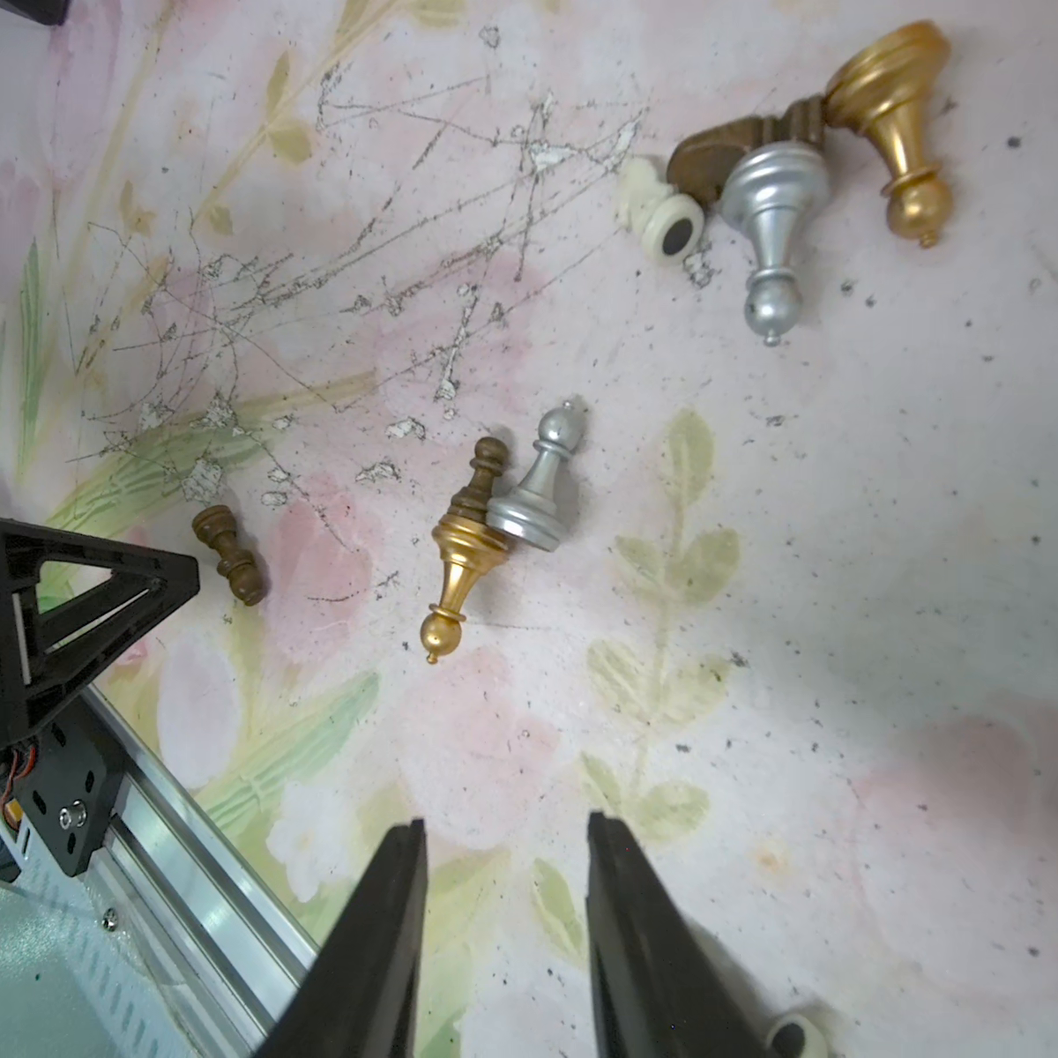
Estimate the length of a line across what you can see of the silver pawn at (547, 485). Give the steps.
True size ≈ 3.8 cm
Edge pixels: (516, 536), (583, 429)
Size in the image = √((583 − 516)² + (536 − 429)²) = 126 px
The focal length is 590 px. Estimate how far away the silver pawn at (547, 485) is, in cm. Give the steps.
Distance = focal length × true size / size in the image = 590 × 3.8 / 126 = 17.8 cm
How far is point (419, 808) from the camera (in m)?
0.21
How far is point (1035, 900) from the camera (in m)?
0.13
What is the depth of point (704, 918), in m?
0.17
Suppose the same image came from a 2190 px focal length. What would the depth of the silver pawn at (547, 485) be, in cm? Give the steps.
Distance = focal length × true size / size in the image = 2190 × 3.8 / 126 = 66.0 cm
